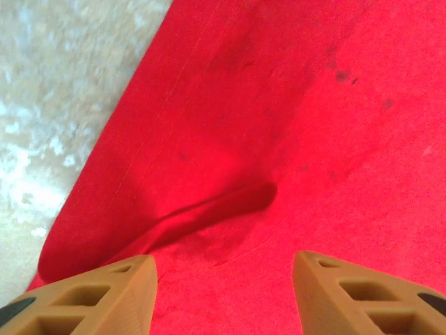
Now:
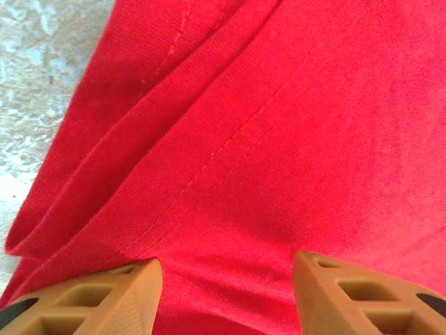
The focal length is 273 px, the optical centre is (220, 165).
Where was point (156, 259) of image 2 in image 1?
moved
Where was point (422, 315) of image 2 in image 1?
on the gripper
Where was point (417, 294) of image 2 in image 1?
on the gripper
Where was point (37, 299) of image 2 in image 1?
on the gripper
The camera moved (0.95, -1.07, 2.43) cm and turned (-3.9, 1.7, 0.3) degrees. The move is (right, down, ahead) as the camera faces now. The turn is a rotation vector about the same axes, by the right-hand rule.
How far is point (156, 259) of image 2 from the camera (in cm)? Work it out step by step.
Match in image 1: it moved, so can't triangulate
Estimated depth ≈ 8.9 cm
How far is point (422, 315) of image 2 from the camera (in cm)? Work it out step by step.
Match in image 1: it moves with the camera, so can't triangulate
Estimated depth ≈ 5.5 cm
